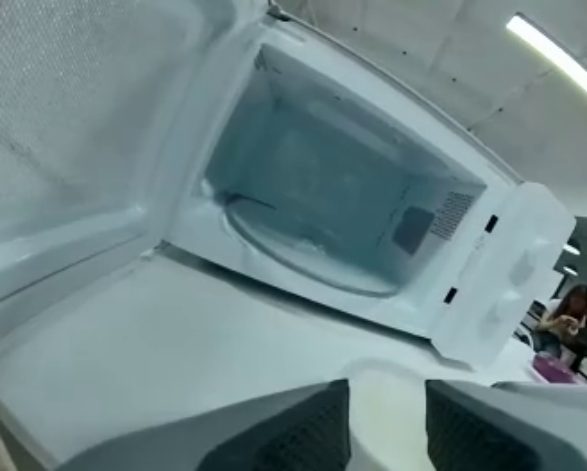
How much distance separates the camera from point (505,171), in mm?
243 mm

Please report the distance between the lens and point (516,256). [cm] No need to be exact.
24 cm

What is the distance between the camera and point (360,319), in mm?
323 mm

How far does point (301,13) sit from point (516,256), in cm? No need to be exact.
550 cm

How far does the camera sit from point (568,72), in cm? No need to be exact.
137 cm

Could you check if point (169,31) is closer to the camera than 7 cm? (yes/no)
No

